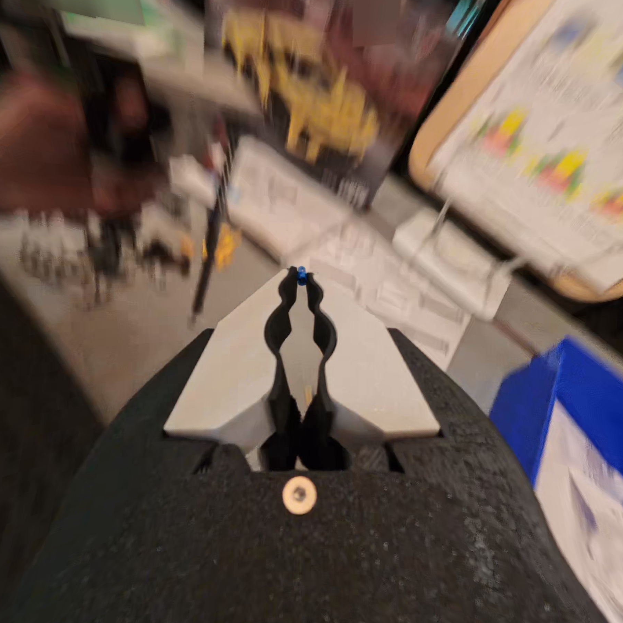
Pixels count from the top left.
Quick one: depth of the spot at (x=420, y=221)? 587 millimetres from the camera.
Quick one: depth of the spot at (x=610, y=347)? 1683 millimetres from the camera.
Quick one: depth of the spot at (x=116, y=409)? 252 millimetres from the camera.
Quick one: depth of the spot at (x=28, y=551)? 180 millimetres from the camera.
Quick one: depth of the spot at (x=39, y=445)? 208 millimetres from the camera.
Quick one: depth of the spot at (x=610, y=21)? 303 millimetres from the camera.
